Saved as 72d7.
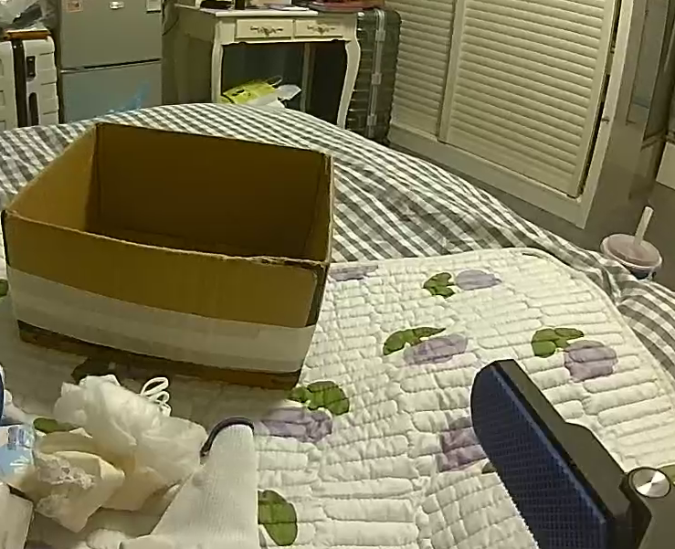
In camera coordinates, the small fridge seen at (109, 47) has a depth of 6 ft.
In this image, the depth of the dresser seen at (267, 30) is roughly 7 ft.
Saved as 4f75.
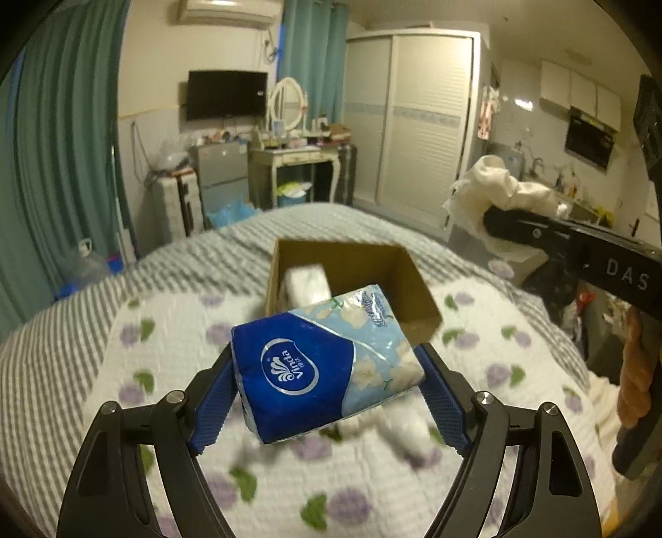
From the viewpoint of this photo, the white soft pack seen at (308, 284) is 1 ft away.
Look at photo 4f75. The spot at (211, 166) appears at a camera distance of 5 ft.
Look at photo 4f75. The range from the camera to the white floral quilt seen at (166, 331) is 1 ft.
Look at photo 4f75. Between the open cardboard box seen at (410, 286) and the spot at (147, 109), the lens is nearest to the open cardboard box seen at (410, 286).
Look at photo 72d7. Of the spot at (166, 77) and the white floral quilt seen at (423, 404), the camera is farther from the spot at (166, 77).
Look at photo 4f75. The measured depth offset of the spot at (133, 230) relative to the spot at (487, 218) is 5 ft.
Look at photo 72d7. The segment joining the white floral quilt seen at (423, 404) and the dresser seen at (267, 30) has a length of 7 ft.
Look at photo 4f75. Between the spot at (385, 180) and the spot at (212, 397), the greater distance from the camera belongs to the spot at (385, 180).
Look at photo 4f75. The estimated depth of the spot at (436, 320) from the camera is 1 ft.
